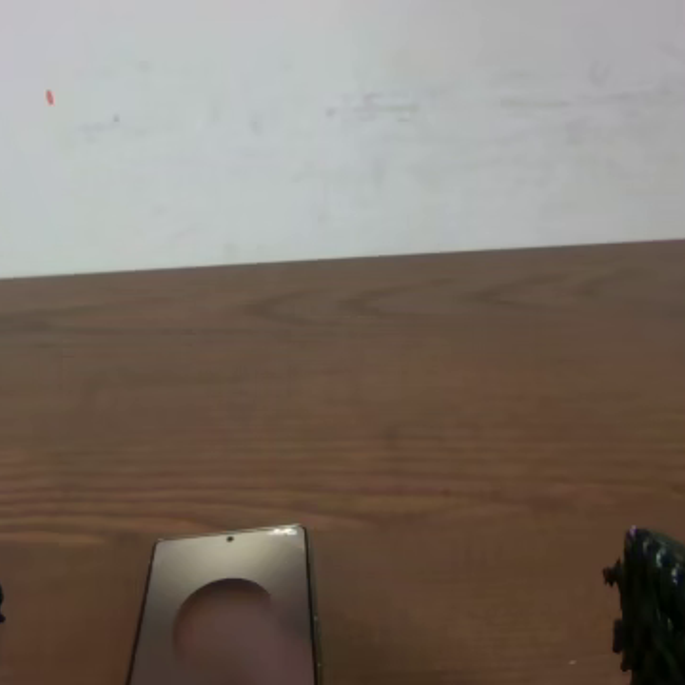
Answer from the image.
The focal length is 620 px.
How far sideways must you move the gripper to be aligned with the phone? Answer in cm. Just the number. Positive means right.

-4.1

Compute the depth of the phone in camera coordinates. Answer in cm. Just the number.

27.0

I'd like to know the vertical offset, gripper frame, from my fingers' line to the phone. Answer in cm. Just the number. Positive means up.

-16.1

